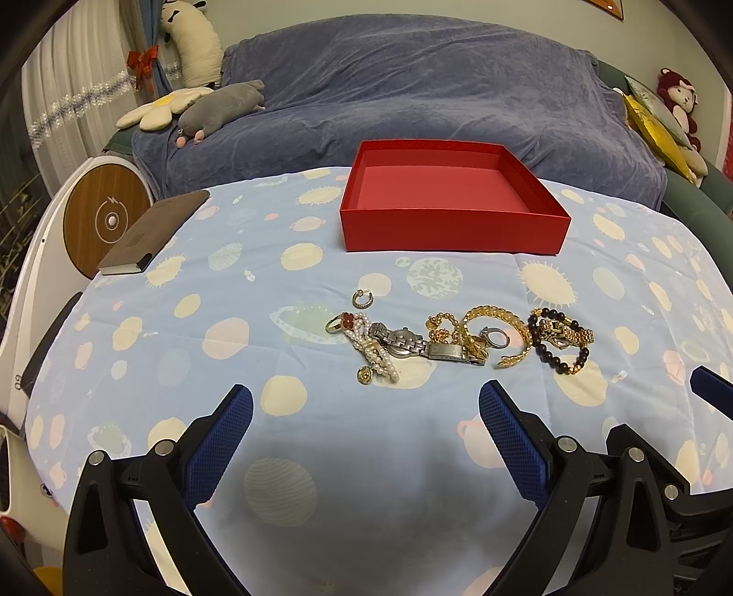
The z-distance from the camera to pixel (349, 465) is 155 mm.
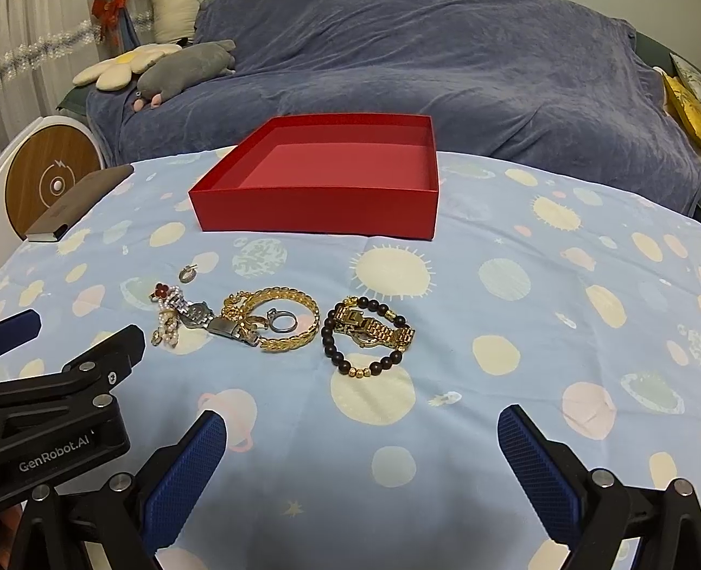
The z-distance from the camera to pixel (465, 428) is 172 mm.
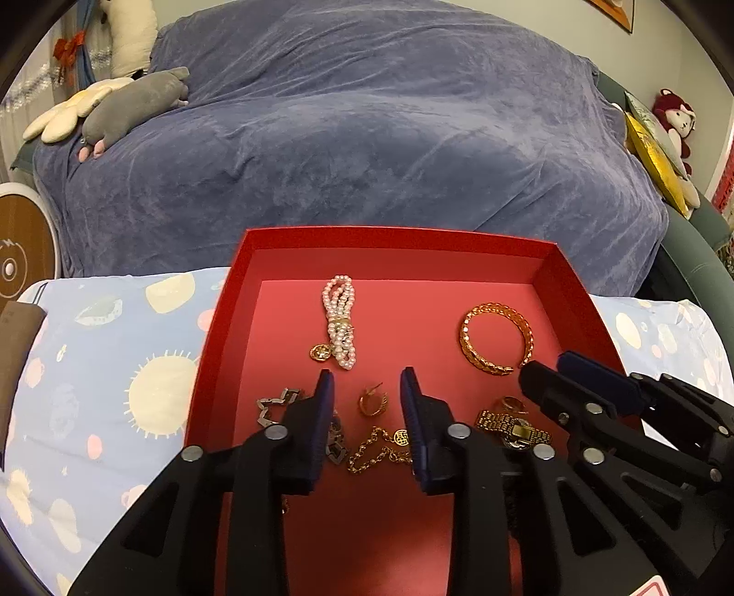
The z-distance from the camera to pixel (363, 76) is 656 mm.
